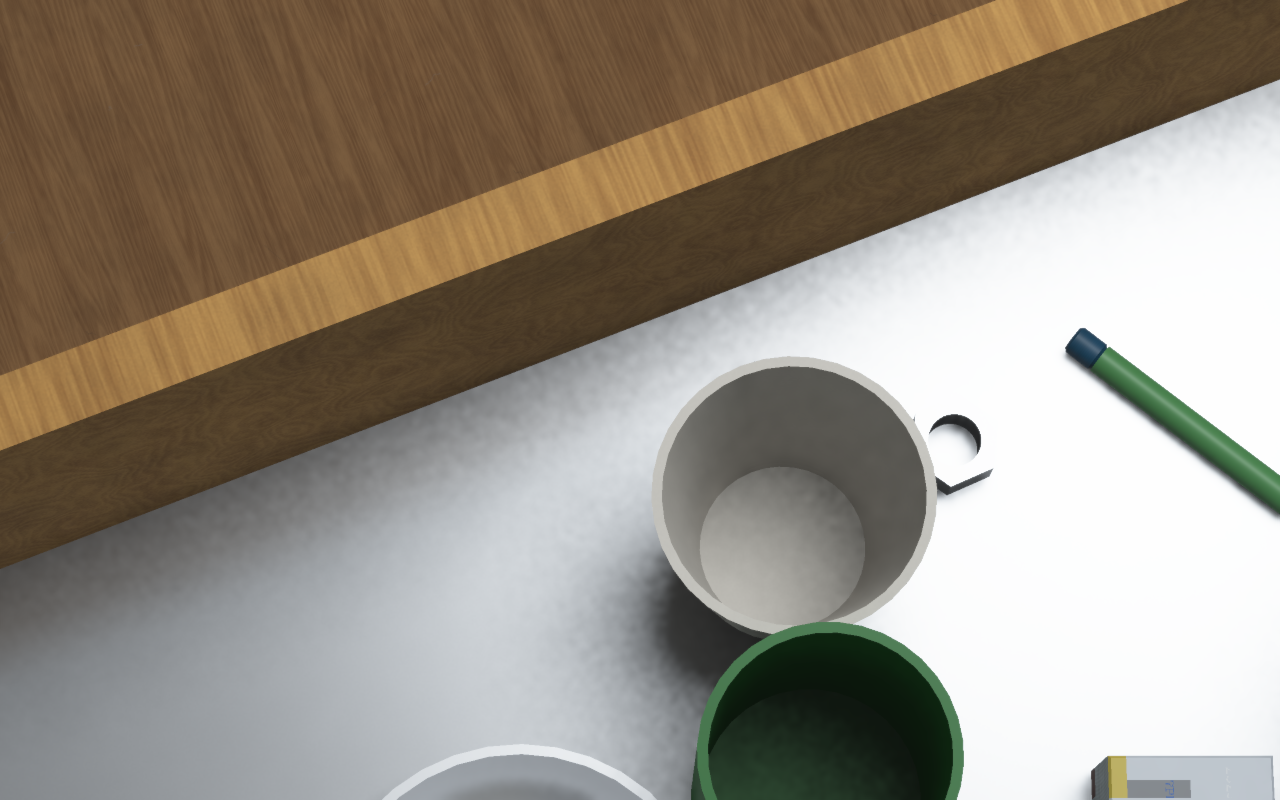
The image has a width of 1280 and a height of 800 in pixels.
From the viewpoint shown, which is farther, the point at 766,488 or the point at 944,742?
the point at 766,488

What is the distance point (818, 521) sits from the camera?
100.6 cm

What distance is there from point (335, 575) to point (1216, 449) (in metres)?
0.276

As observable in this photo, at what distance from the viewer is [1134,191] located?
1.036m

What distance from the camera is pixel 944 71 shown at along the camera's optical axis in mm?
913

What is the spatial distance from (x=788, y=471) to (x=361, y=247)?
177 mm

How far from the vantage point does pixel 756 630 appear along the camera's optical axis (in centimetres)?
91.9

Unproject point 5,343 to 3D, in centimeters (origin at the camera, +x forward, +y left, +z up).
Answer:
(192.5, 37.7, 3.4)

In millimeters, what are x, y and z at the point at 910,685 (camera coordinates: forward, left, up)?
(915, -76, -81)

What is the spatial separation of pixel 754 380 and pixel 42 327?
1.060 meters

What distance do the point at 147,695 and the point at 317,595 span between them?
0.060m

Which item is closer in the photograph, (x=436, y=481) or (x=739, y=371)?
(x=739, y=371)

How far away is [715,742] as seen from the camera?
98.6 cm

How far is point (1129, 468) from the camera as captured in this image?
3.329 feet

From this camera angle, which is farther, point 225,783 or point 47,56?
point 47,56

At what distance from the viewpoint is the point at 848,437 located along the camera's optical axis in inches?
38.27

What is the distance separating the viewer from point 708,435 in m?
0.960
